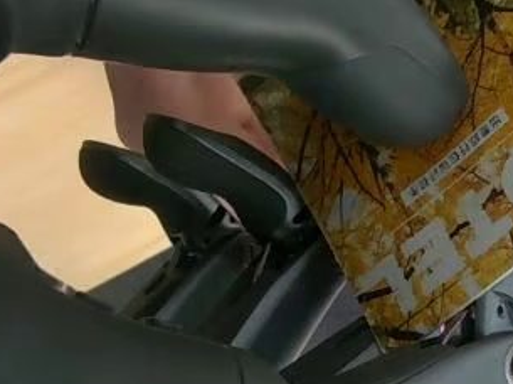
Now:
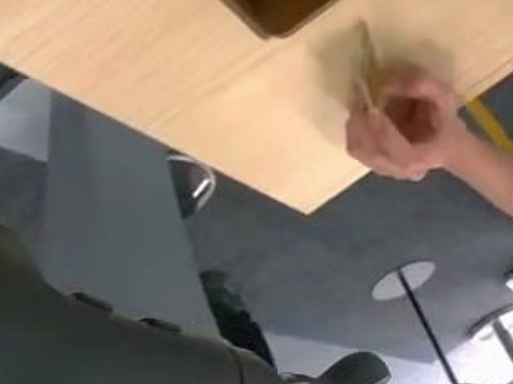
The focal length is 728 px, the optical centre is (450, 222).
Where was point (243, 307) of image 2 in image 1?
out of view
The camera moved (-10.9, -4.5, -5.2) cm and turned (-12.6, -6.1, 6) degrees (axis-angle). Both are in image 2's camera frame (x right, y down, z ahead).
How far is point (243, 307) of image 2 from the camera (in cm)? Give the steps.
Same point in image 1: out of view, so can't triangulate
Estimated depth: about 251.7 cm
